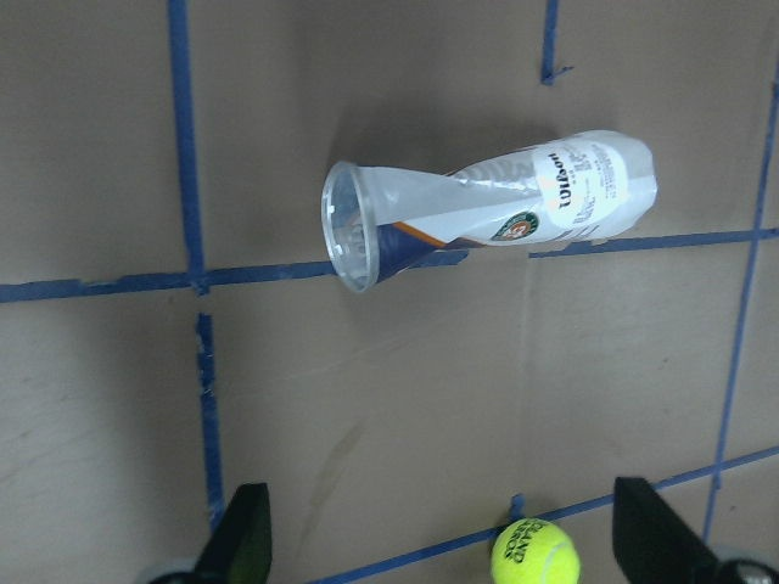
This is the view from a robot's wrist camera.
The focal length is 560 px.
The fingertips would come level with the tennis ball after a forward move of 25 cm.
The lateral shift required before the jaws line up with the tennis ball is 10 cm right.
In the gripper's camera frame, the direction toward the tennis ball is down.
